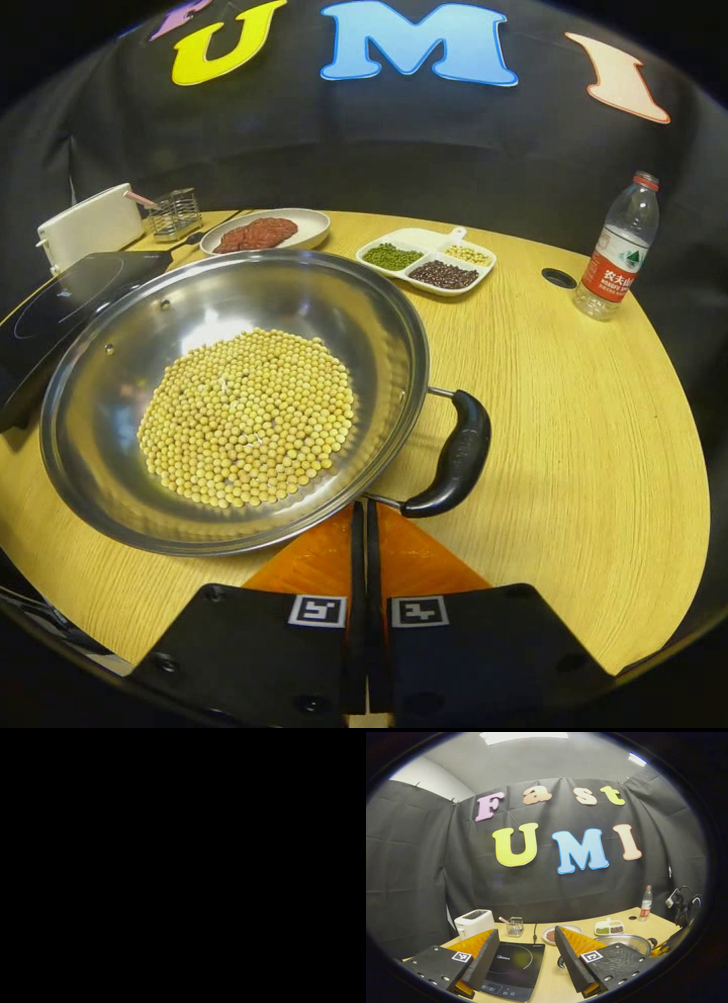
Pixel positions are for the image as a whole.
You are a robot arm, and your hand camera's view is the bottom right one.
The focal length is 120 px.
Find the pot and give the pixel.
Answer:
[625, 940]

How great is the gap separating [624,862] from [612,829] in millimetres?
306

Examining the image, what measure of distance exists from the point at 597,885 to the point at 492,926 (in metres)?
0.731

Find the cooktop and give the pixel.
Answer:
(516, 967)

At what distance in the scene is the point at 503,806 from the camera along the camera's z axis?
0.880 meters

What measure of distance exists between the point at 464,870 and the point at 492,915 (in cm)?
47.1

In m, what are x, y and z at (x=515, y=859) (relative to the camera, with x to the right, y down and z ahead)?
(-0.216, -0.061, 0.808)

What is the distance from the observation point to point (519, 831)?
2.741ft

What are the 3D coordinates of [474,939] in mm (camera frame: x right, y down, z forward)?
(-78, 94, 94)

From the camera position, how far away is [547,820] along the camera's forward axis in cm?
84.6

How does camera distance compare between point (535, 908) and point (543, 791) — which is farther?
point (543, 791)

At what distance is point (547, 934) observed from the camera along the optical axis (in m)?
0.567

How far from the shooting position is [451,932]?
25.02 inches

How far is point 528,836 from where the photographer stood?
82.4 cm

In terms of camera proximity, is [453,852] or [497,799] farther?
[497,799]

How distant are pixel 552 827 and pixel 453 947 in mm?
892

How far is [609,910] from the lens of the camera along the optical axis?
74.0 cm

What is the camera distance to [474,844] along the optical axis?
83.1cm
